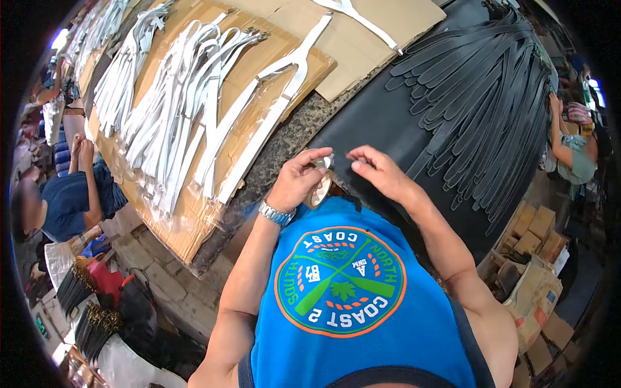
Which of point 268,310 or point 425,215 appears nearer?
point 268,310

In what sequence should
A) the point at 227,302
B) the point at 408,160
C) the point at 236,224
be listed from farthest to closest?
the point at 236,224 → the point at 408,160 → the point at 227,302

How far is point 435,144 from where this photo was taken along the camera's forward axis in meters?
0.468

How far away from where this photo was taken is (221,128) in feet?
1.453

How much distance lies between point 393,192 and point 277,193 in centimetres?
19.9

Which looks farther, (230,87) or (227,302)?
(230,87)

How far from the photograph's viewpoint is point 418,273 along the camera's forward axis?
0.235 m

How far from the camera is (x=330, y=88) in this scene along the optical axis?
428mm

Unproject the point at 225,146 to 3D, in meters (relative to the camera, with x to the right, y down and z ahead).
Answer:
(-0.228, -0.146, 0.461)

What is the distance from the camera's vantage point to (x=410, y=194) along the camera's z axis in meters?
0.311

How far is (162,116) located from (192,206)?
29.2 centimetres

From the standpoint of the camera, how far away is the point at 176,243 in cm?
55.8

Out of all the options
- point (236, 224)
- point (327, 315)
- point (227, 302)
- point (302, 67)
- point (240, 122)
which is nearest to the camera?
point (327, 315)

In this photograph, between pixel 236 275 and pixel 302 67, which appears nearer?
pixel 236 275

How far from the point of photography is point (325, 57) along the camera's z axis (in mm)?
390

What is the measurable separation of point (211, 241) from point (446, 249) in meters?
0.624

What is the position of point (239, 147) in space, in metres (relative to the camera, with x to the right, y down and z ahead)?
(-0.188, -0.140, 0.461)

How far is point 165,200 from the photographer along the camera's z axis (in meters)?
0.495

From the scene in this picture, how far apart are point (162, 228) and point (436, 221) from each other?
2.582ft

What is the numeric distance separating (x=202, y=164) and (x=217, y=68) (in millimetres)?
263

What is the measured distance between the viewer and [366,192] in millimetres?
525

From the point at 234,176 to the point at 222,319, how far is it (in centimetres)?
33.5

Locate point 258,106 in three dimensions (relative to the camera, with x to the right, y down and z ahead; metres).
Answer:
(-0.136, -0.237, 0.430)
